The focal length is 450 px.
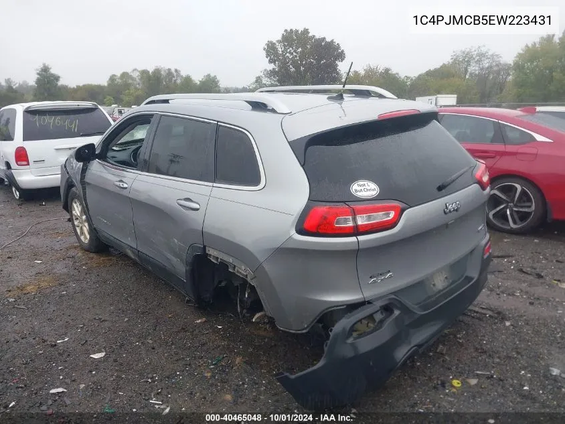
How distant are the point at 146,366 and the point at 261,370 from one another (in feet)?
2.72

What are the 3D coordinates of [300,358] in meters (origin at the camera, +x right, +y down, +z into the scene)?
(0.13, 1.03, 3.17)

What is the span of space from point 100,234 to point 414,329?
11.8 ft

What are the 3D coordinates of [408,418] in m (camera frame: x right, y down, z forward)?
(0.72, 1.19, 2.58)

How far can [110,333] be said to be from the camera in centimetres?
365

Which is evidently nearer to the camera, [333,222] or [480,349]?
[333,222]

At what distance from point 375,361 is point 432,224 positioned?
82 centimetres

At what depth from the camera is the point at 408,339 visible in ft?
8.27

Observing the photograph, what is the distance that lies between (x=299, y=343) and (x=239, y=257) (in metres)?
0.97

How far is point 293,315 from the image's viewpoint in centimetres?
260

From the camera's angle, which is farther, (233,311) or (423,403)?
(233,311)

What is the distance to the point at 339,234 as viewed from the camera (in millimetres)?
2348

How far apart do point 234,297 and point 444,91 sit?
47.6m

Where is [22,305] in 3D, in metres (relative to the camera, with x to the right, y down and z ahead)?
(-2.44, 0.88, 4.20)

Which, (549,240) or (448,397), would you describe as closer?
(448,397)

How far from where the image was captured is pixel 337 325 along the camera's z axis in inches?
92.4

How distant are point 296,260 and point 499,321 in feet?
6.71

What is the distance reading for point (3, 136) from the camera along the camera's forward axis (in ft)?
27.5

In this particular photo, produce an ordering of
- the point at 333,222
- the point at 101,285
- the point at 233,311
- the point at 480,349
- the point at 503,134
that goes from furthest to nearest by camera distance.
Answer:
the point at 503,134 → the point at 101,285 → the point at 233,311 → the point at 480,349 → the point at 333,222

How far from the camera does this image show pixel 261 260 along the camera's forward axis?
103 inches

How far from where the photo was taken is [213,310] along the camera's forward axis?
12.8 feet

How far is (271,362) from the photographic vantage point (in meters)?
3.15

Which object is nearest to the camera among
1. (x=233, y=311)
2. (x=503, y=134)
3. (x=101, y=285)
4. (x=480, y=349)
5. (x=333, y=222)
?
(x=333, y=222)
